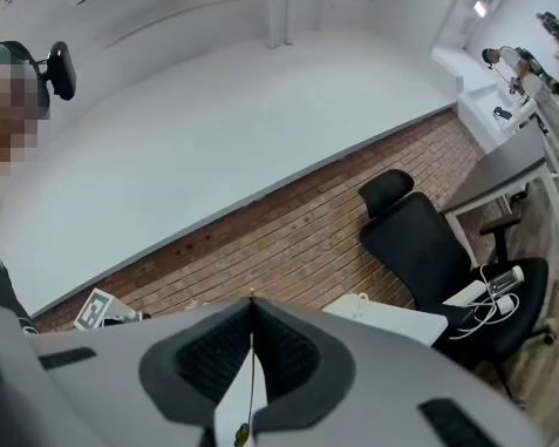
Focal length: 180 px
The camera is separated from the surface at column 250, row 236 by 0.965 m.
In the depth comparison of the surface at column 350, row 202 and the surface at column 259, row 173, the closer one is the surface at column 259, row 173.
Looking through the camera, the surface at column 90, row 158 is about 0.855 m away.
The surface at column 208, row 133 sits 0.966 m from the camera.
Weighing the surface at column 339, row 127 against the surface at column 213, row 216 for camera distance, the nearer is the surface at column 213, row 216.
